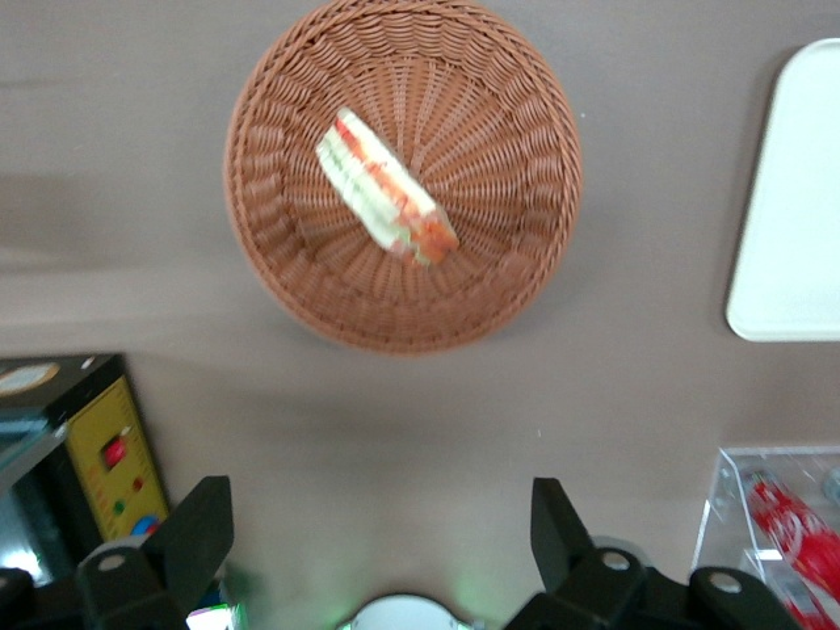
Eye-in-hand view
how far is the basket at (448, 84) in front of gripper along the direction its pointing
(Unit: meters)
0.302 m
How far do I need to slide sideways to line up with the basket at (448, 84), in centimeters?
3.5 cm to the right
